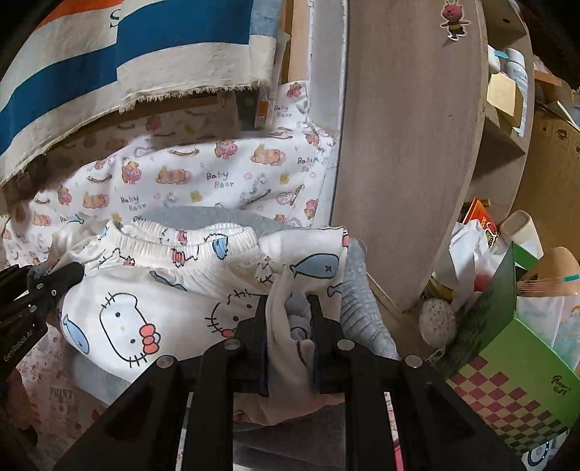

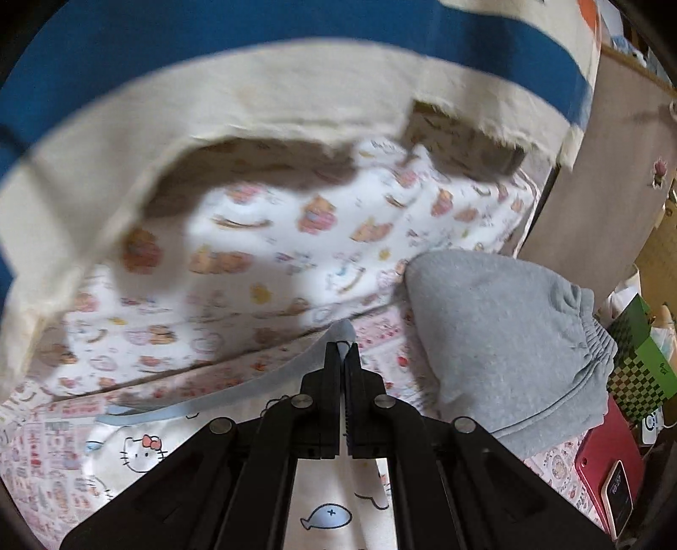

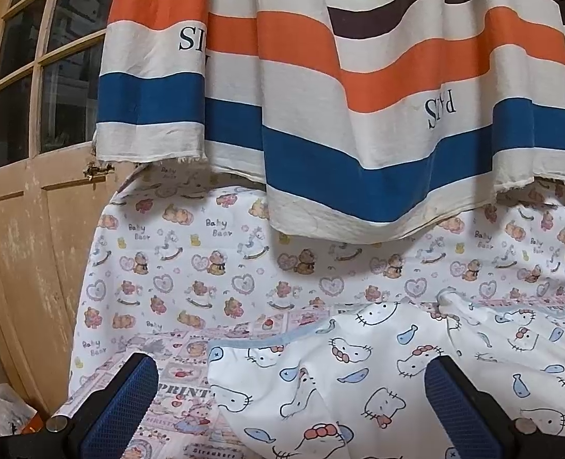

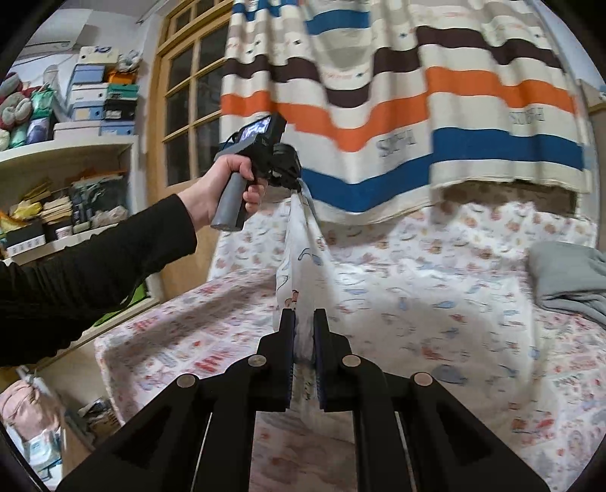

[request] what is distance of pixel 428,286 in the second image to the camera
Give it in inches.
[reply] 10.0 in
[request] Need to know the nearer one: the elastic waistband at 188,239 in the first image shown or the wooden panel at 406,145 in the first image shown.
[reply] the elastic waistband
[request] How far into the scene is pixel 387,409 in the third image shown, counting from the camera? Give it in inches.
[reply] 8.3 in
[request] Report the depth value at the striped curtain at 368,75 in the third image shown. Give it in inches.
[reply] 14.6 in
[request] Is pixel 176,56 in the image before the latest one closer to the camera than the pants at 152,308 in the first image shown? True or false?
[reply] false
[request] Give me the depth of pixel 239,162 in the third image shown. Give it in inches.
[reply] 17.9 in
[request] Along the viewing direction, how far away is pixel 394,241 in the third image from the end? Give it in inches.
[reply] 9.9 in
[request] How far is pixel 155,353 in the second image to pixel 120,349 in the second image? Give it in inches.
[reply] 1.5 in
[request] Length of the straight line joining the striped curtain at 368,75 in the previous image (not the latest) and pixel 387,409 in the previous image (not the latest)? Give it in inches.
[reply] 15.0 in
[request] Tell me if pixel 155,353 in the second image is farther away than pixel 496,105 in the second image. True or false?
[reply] true
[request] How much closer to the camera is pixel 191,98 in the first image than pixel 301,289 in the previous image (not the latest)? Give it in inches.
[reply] 6.2 in
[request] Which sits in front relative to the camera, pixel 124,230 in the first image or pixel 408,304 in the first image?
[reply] pixel 124,230 in the first image
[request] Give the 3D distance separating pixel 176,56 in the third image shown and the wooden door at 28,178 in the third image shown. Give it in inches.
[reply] 25.2 in
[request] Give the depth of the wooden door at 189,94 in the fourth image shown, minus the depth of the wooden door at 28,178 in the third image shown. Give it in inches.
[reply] 8.3 in
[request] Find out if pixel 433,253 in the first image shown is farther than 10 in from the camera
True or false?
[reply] false
